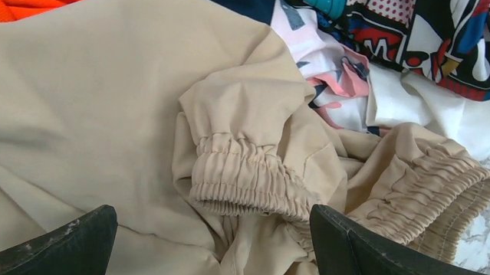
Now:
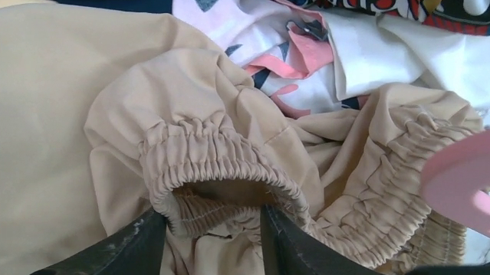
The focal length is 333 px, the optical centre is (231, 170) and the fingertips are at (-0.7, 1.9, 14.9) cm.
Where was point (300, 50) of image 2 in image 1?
[350, 77]
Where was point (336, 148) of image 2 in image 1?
[360, 163]
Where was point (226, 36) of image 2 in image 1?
[302, 52]
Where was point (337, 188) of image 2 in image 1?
[360, 193]
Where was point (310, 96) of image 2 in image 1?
[348, 116]
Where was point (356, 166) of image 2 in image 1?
[378, 177]
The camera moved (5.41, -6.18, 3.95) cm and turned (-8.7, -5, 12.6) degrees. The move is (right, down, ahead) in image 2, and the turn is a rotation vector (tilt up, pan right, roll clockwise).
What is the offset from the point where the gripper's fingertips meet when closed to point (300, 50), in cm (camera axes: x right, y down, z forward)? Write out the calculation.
Match in image 1: (350, 77)
Lens distortion: small
With the camera's turn undone = (350, 77) rotated by (8.7, 5, -12.6) degrees = (361, -15)
Disparity in y = -15 − 50 = -65 px
Pixels from centre = -15 − 170 = -185 px
Depth = (focal length × move down − pixels from centre × move ahead) ÷ disparity = (333 × (-6.18) − (-185) × 3.95) ÷ (-65) = (-2057.94 − (-730.75)) ÷ (-65) = -1327.19 ÷ (-65) = 20.4 cm
Right of the camera = (x − centre x) × depth ÷ focal length = (300 − 231) × 20.4 ÷ 333 = 4.2 cm
Down from the camera = (y − centre y) × depth ÷ focal length = (50 − 170) × 20.4 ÷ 333 = -7.4 cm
Offset = (right, down, depth) − fingertips = (4.2, -7.4, 20.4) − (-0.7, 1.9, 14.9) = (4.9, -9.3, 5.5) cm
Between the fingers? no
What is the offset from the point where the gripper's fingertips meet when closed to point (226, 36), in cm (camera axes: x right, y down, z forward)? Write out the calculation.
Match in image 1: (302, 52)
Lens distortion: small
With the camera's turn undone = (302, 52) rotated by (8.7, 5, -12.6) degrees = (303, -29)
Disparity in x = 303 − 226 = 77 px
Pixels from centre = 303 − 231 = 72 px
Depth = (focal length × move right − pixels from centre × move ahead) ÷ disparity = (333 × 5.41 − 72 × 3.95) ÷ 77 = (1801.53 − 284.4) ÷ 77 = 1517.13 ÷ 77 = 19.7 cm
Right of the camera = (x − centre x) × depth ÷ focal length = (226 − 231) × 19.7 ÷ 333 = -0.3 cm
Down from the camera = (y − centre y) × depth ÷ focal length = (36 − 170) × 19.7 ÷ 333 = -7.9 cm
Offset = (right, down, depth) − fingertips = (-0.3, -7.9, 19.7) − (-0.7, 1.9, 14.9) = (0.4, -9.8, 4.8) cm
Between the fingers? no
